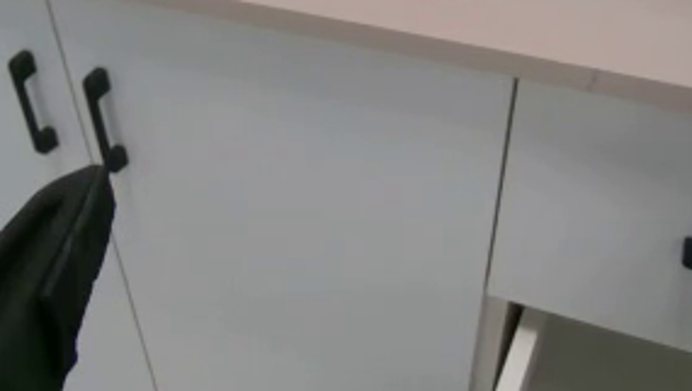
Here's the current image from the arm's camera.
Question: how far is the surface at x=222, y=389 from the surface at x=180, y=166 in real life
(in cm) Return JSON.
Answer: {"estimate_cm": 31.1}

Question: I'd like the distance from the camera to the surface at x=583, y=127. (in cm) Return JSON.
Answer: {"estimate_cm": 52.8}

Question: how far apart the surface at x=583, y=127 and the surface at x=195, y=66
(in cm) Return JSON.
Answer: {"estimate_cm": 29.9}

Question: whether the surface at x=222, y=389 is farther from the viewer than the surface at x=180, y=166
Return JSON.
Answer: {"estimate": true}

Question: I want to know how far the surface at x=535, y=1 is from the camera. (in cm) Return JSON.
Answer: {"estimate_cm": 55.8}

Question: Is the surface at x=569, y=132 less than 40 cm out from the lens? Return JSON.
Answer: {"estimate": false}

Question: Length of the straight line joining the surface at x=569, y=132 and the surface at x=681, y=285 in cm? Return JSON.
Answer: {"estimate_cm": 14.9}

Question: what is distance of the surface at x=195, y=66 to the camera
(in cm) Return JSON.
Answer: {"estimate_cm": 62.7}

